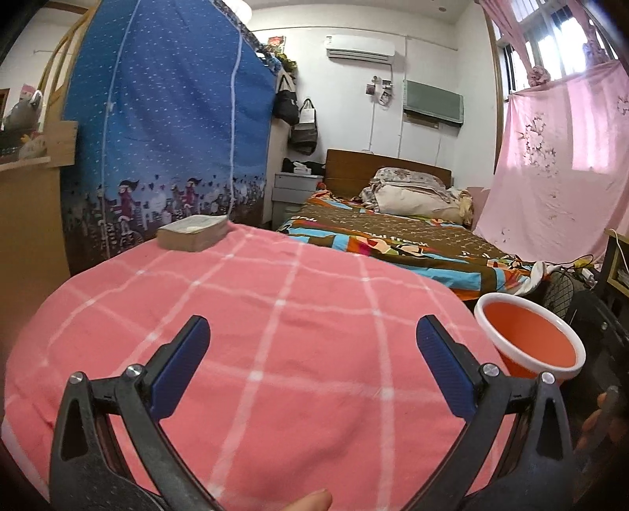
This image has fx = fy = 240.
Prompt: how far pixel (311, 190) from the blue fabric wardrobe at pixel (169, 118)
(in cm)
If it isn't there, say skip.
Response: 165.3 cm

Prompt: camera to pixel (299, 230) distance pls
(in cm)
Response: 101.4 cm

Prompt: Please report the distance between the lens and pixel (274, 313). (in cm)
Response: 24.3 cm

